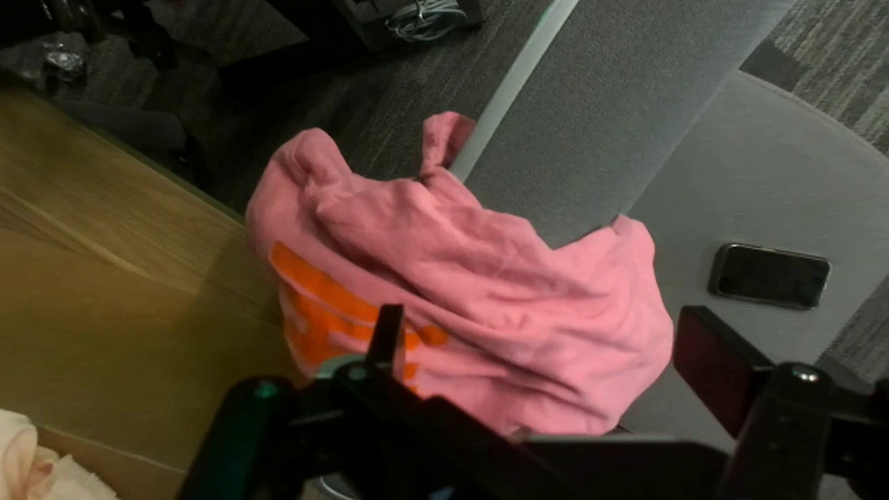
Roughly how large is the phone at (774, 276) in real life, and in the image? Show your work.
Actual size ≈ 15.8 cm
Endpoints: (713, 267), (825, 285)
Size in the image = √((825 - 713)² + (285 - 267)²) = 113 px
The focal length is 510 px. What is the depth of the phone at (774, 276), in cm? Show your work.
Distance = focal length · actual size / size in the image = 510 · 15.8 / 113 = 71.3 cm
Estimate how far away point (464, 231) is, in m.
0.196
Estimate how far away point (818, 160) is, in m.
0.692
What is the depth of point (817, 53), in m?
1.210
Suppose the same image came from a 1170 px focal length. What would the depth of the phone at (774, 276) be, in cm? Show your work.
Distance = focal length · actual size / size in the image = 1170 · 15.8 / 113 = 163.6 cm
